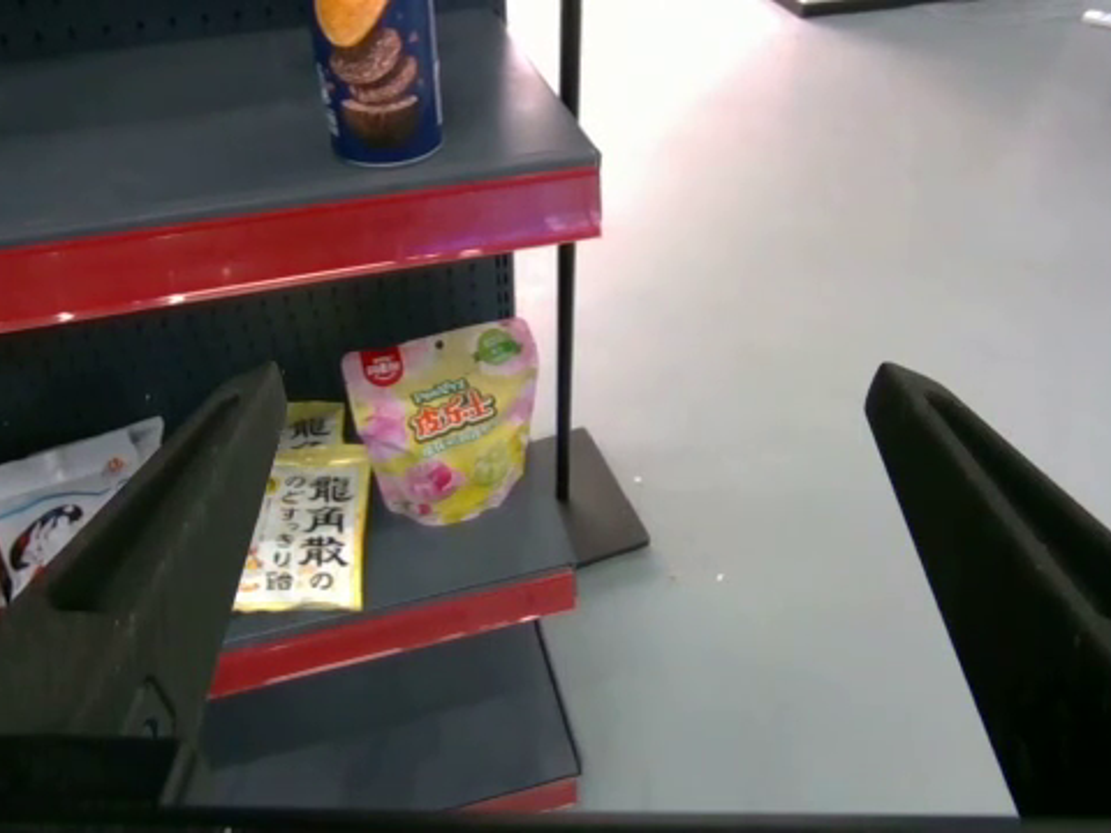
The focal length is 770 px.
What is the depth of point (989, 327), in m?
1.98
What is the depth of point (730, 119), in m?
2.72
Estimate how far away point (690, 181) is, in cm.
243.3
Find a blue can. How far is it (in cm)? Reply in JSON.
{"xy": [373, 33], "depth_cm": 38.6}
